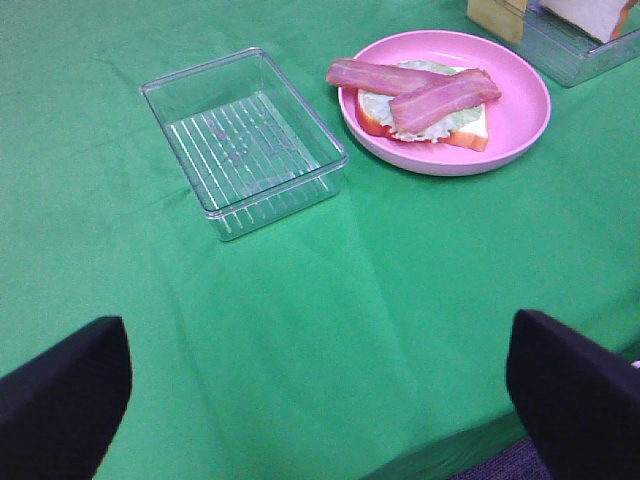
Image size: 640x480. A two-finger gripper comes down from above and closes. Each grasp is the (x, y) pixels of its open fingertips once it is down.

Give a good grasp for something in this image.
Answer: [[272, 118], [314, 104]]

